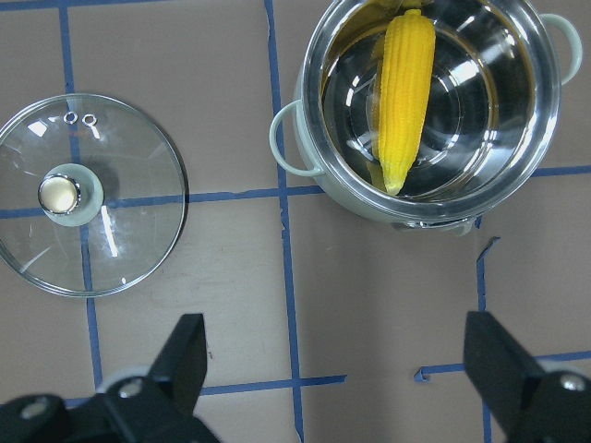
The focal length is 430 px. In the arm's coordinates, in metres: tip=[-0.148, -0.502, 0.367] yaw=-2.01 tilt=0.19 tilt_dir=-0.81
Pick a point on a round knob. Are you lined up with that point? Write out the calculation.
Round knob: pixel (58, 189)
Going straight down, the gripper lands at: (298, 244)
Gap right in the image ~ -0.249 m
Gap up in the image ~ 0.064 m
Image right, in the arm's axes = (cos(yaw), sin(yaw)) = (cos(-2.01), sin(-2.01)) = (-0.425, -0.905)
Image up, in the arm's axes = (-sin(yaw), cos(yaw)) = (0.905, -0.425)
Move = gap right * image right + gap up * image up = -0.249 * (-0.425, -0.905) + 0.064 * (0.905, -0.425) = (0.164, 0.198) m
New position = tip + move = (-0.148, -0.502) + (0.164, 0.198) = (0.016, -0.304) m
Length of the move = sqrt(0.164**2 + 0.198**2) = 0.257 m
Lined up (within 0.02 m)? 0.257 >= 0.02, so no
